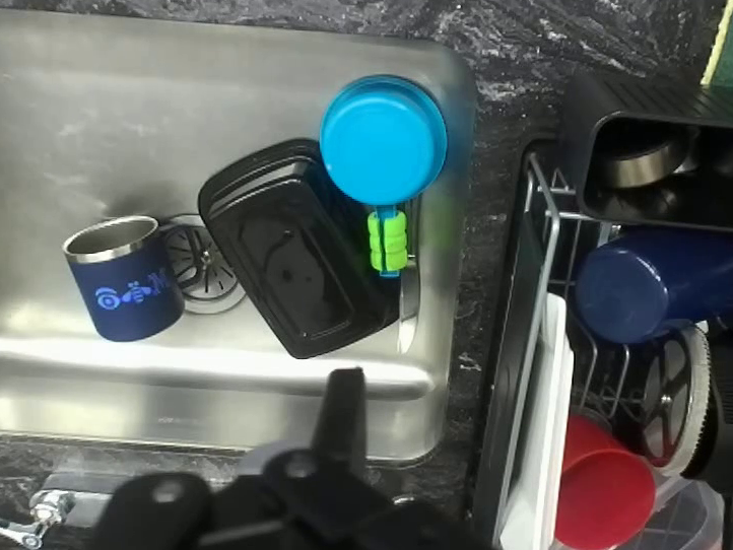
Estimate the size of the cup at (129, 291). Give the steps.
Actual span: about 11.7 cm
Opposite edges: (106, 221), (144, 337)
Apparent span = sqrt((144 - 106)^2 + (337 - 221)^2) = 122 px
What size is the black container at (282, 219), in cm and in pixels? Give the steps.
Actual span: about 21.0 cm
Opposite edges: (250, 156), (354, 341)
Apparent span = sqrt((354 - 250)^2 + (341 - 156)^2) = 212 px
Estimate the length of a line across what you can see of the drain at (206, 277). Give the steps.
Actual span: about 11.0 cm
Opposite edges: (187, 214), (218, 312)
Apparent span = sqrt((218 - 187)^2 + (312 - 214)^2) = 103 px
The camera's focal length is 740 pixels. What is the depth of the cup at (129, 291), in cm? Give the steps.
Depth = focal length * actual span / apparent span = 740 * 11.7 / 122 = 71.0 cm
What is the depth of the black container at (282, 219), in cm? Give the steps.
Depth = focal length * actual span / apparent span = 740 * 21.0 / 212 = 73.3 cm
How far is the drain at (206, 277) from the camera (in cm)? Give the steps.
Depth = focal length * actual span / apparent span = 740 * 11.0 / 103 = 79.0 cm
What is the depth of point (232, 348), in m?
0.81
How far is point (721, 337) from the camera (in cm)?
45.7
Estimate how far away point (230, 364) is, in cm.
81.2
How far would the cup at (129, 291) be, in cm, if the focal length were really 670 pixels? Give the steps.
Depth = focal length * actual span / apparent span = 670 * 11.7 / 122 = 64.3 cm
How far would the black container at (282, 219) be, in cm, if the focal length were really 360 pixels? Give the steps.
Depth = focal length * actual span / apparent span = 360 * 21.0 / 212 = 35.7 cm
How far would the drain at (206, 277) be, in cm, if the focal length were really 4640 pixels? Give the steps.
Depth = focal length * actual span / apparent span = 4640 * 11.0 / 103 = 495.5 cm
